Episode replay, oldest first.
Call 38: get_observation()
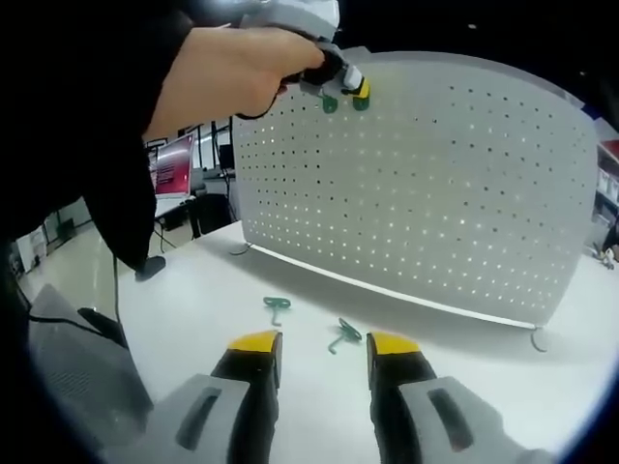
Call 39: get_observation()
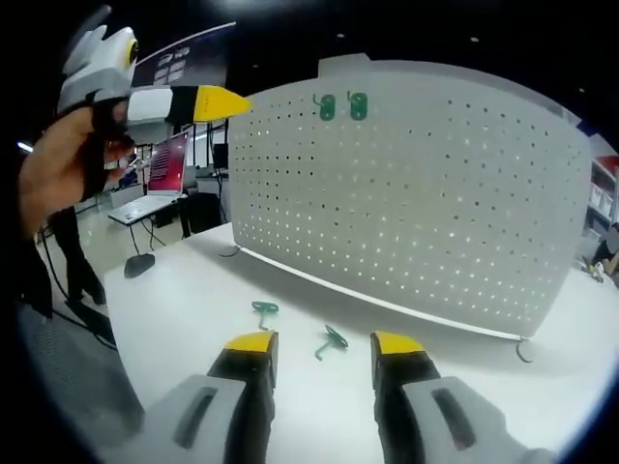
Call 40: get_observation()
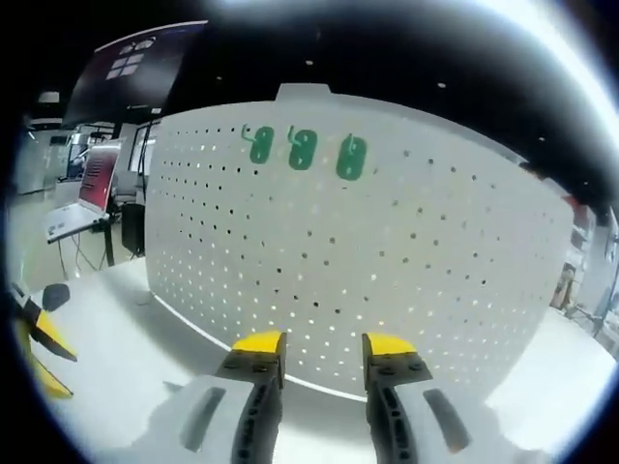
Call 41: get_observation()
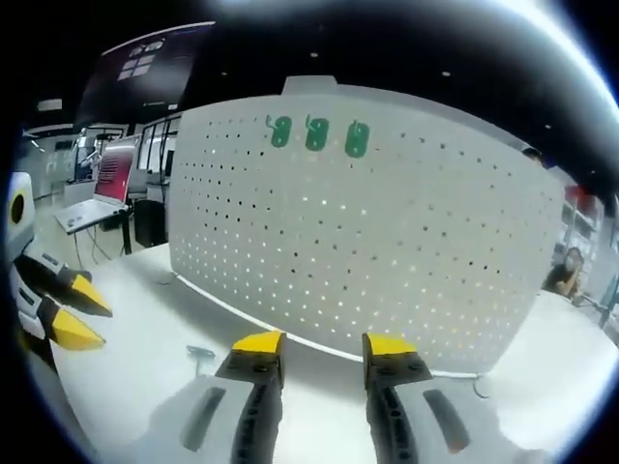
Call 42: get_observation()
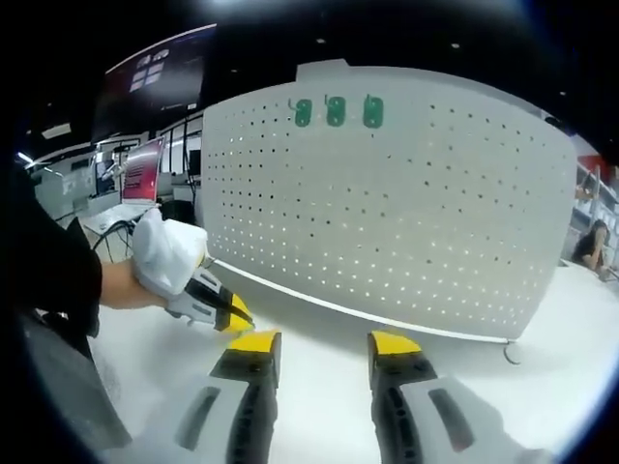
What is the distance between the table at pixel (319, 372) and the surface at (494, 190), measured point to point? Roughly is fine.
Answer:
Roughly 32 cm in a straight line.
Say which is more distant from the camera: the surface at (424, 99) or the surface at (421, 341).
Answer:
It's the surface at (421, 341).
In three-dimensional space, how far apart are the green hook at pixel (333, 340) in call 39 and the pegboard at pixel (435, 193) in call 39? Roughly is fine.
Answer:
That's roughly 25 cm.
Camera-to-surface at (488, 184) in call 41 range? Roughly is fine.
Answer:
The surface at (488, 184) in call 41 sits about 18 cm away.
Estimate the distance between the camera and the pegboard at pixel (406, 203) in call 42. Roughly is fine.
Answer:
I'd estimate 25 cm.
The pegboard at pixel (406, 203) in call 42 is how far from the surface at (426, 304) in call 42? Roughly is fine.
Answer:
About 16 cm, straight-line.
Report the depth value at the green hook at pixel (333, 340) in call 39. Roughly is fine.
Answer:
The green hook at pixel (333, 340) in call 39 sits about 26 cm away.
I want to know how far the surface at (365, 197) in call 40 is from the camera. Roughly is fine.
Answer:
19 cm, roughly.
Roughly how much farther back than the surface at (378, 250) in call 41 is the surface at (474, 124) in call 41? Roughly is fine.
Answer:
168 cm.
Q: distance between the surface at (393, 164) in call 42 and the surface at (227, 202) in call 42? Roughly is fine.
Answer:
I'd say 31 cm.
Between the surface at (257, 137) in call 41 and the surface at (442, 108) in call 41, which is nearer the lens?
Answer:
I'd say the surface at (257, 137) in call 41.
